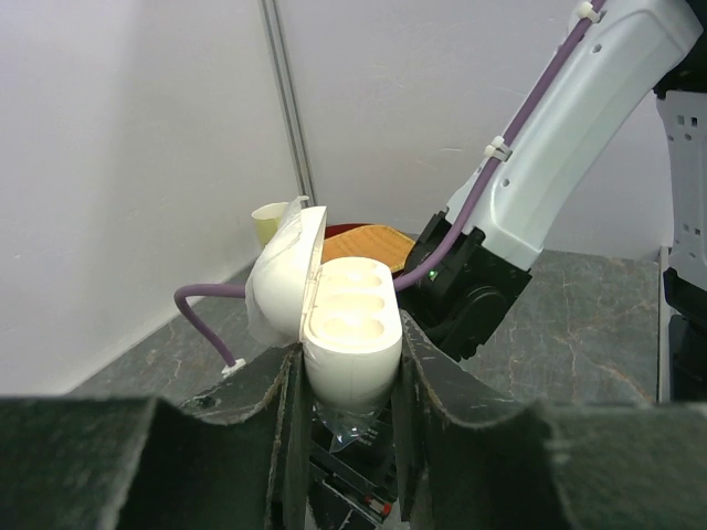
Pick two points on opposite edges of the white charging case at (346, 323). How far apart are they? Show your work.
Actual span ≈ 4.4 cm
Edges: (295, 243), (389, 390)
Span in the image = √((389 − 295)² + (390 − 243)²) = 174 px
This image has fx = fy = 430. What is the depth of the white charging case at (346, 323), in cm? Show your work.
Depth = focal length × actual span ÷ span in the image = 430 × 4.4 ÷ 174 = 10.9 cm
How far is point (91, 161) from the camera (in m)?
0.63
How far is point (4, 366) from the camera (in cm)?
57.6
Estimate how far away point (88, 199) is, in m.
0.64
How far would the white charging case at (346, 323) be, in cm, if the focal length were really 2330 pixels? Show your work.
Depth = focal length × actual span ÷ span in the image = 2330 × 4.4 ÷ 174 = 58.9 cm
